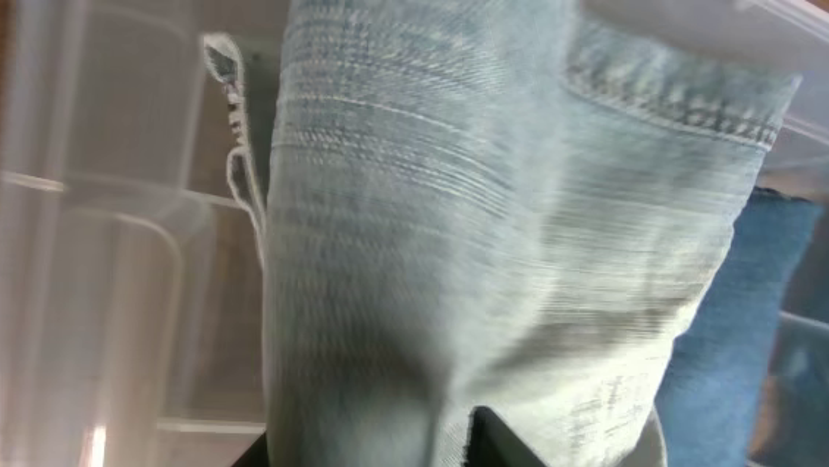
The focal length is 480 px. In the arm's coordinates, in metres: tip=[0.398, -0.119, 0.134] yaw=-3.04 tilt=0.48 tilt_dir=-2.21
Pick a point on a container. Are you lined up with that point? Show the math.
Container: at (116, 416)
Spot straight below the gripper: (292, 304)
Gap right in the picture ≈ -0.079 m
Gap up in the picture ≈ -0.046 m
Picture right, in the arm's axes = (cos(yaw), sin(yaw)) = (cos(-3.04), sin(-3.04)) = (-0.995, -0.101)
Picture up, in the arm's axes = (-sin(yaw), cos(yaw)) = (0.101, -0.995)
Move = gap right * picture right + gap up * picture up = -0.079 * (-0.995, -0.101) + (-0.046) * (0.101, -0.995) = (0.074, 0.054) m
Target = tip + move = (0.398, -0.119) + (0.074, 0.054) = (0.472, -0.065) m
Length of the move = sqrt(0.074^2 + 0.054^2) = 0.092 m
Lined up (within 0.02 m)? 0.092 >= 0.02, so no
